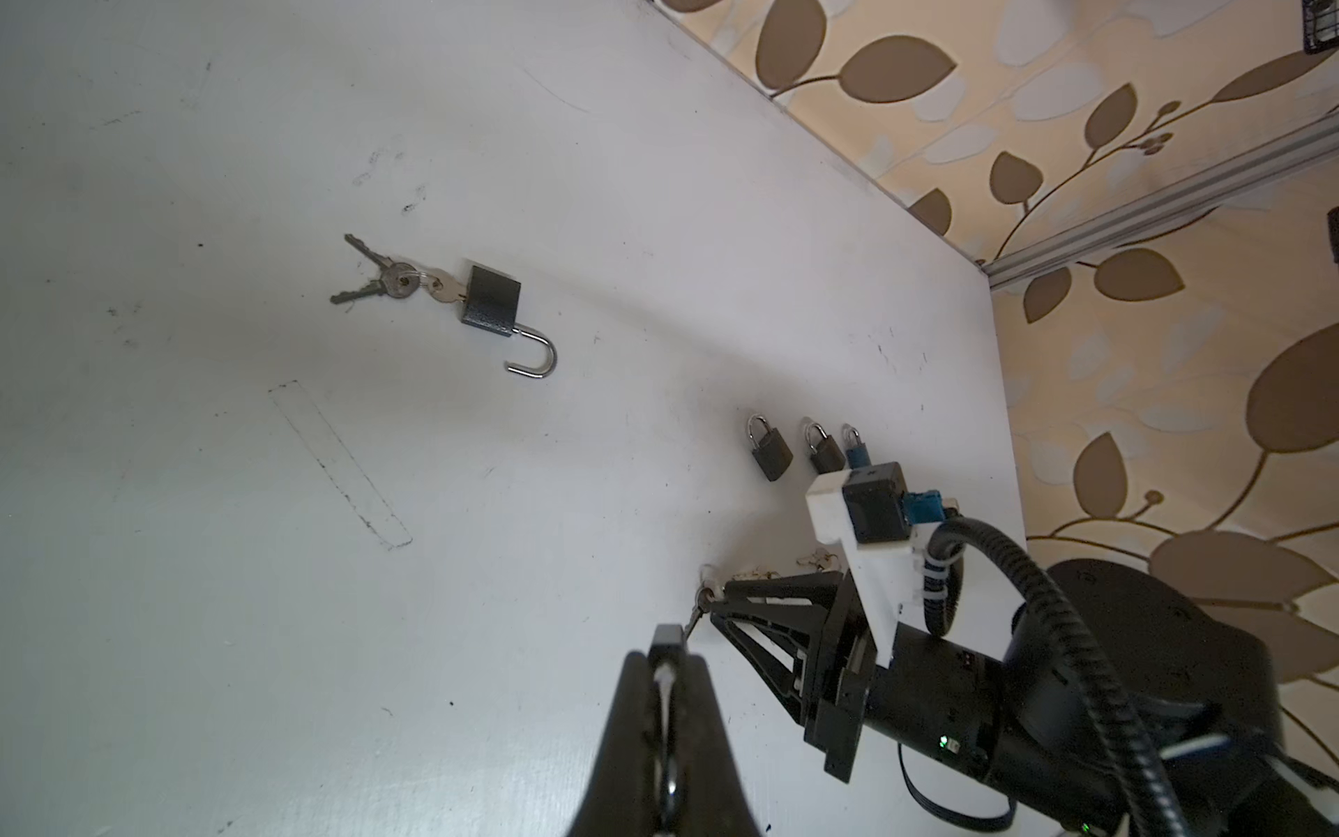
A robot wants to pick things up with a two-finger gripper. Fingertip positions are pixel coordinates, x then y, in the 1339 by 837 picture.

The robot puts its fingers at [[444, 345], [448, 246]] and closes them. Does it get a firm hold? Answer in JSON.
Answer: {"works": false, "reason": "slips"}

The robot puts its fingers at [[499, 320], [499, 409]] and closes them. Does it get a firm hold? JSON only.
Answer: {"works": false, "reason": "finger_hits_object"}

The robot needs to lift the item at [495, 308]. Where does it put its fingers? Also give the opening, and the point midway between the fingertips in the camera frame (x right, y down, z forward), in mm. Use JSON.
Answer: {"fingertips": [[441, 290], [538, 319]], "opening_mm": 56, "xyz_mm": [-106, -62, 279]}

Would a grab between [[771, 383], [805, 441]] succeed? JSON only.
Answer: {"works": false, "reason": "misses"}

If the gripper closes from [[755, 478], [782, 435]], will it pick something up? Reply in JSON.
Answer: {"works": true}

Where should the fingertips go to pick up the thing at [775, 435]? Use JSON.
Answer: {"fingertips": [[750, 424], [788, 483]]}

